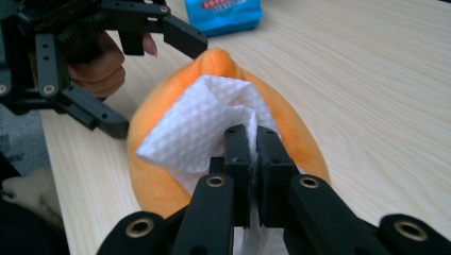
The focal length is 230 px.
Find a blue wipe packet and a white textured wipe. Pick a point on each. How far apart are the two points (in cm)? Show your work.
Blue wipe packet: at (219, 17), depth ~ 34.3 cm
White textured wipe: at (191, 135), depth ~ 9.1 cm
Gap across the image ~ 16.7 cm
Depth gap = 34.3 - 9.1 = 25.2 cm
Straight-line distance = sqrt(gap across the image**2 + depth gap**2) = sqrt(16.7**2 + 25.2**2) = 30.2 cm
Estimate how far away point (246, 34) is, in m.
0.365
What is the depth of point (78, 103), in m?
0.130
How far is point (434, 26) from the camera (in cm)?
33.2
